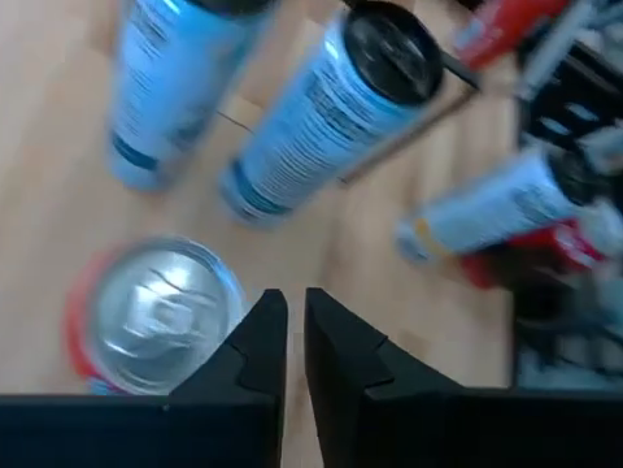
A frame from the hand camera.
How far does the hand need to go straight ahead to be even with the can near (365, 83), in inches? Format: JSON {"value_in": 3.3}
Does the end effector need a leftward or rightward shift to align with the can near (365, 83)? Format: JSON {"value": "right"}
